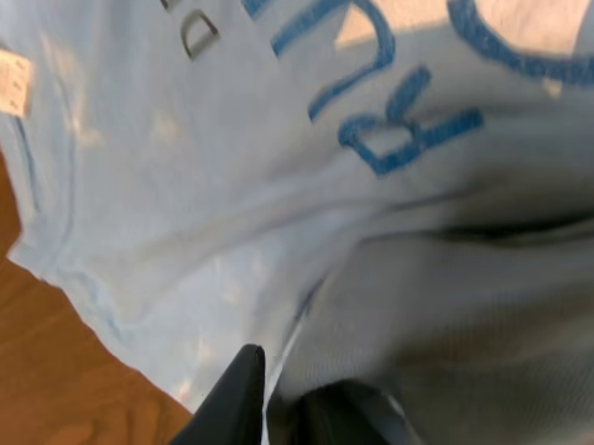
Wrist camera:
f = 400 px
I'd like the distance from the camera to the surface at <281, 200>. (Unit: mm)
It's about 131 mm away.
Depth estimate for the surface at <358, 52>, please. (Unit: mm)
Estimated at 110 mm.
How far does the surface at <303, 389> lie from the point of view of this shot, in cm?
Somewhere near 7.6 cm.
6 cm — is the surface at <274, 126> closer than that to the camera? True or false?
false
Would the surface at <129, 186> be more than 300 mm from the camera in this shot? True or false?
false
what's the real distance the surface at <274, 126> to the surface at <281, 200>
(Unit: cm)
It comes to 2.4 cm.
